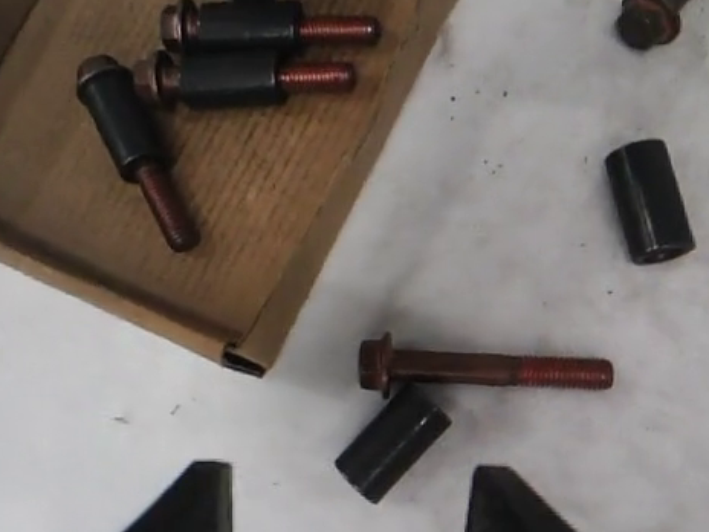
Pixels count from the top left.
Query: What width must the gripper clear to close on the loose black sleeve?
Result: 17 mm
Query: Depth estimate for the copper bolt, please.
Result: 226 mm
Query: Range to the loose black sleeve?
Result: 220 mm
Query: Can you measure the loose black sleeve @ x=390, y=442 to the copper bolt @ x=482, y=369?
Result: 35 mm
